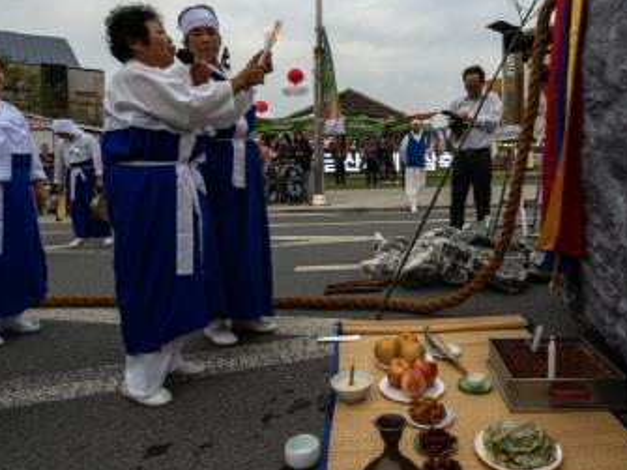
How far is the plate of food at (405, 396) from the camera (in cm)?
256.4
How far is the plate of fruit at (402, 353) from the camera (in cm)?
285.2
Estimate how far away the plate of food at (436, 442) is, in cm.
201.4
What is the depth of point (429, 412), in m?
2.250
